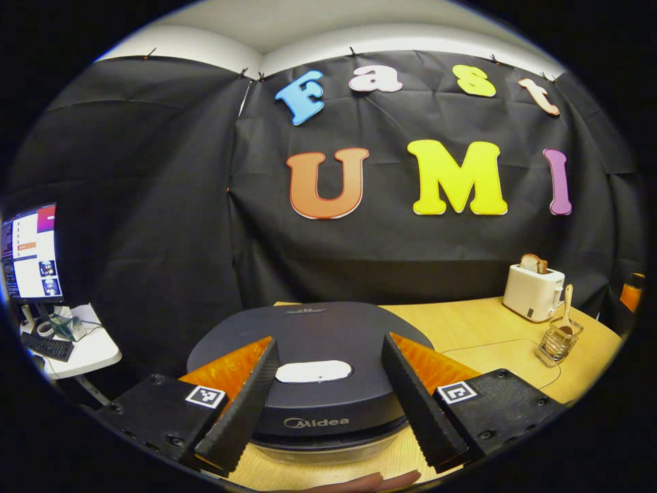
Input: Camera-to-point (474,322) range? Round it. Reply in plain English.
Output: 0.49 m or so.
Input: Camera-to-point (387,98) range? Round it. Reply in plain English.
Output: 0.62 m or so.
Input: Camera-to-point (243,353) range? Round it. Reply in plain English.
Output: 0.11 m or so.
